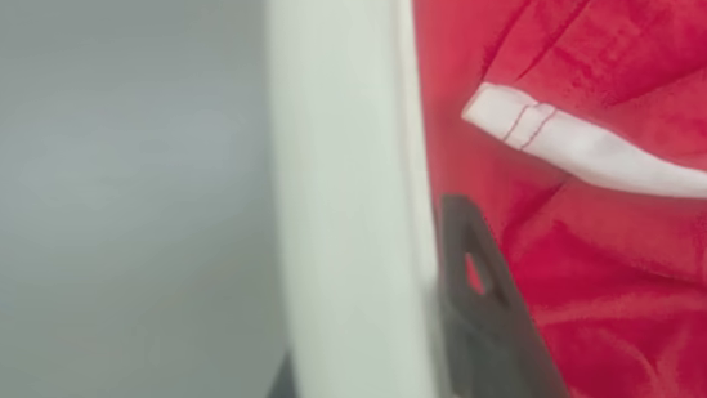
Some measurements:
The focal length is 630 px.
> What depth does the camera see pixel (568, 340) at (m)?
That's 0.179 metres.
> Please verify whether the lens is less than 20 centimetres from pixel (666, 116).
Yes.
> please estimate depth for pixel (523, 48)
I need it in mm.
Pixel (523, 48) sits about 173 millimetres away.
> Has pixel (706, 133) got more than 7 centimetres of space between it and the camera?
Yes.
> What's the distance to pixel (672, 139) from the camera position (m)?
Around 0.152 metres.
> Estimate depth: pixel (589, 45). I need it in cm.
Pixel (589, 45) sits about 16.5 centimetres away.
